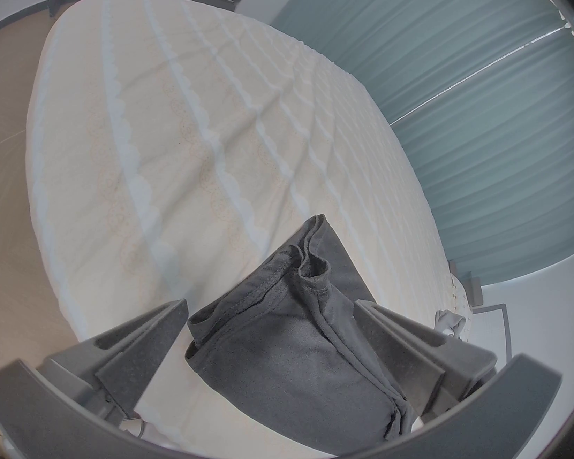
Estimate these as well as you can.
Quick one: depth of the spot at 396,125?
Approx. 1210 mm

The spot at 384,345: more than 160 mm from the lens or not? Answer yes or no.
No

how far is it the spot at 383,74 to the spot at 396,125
Approx. 437 mm

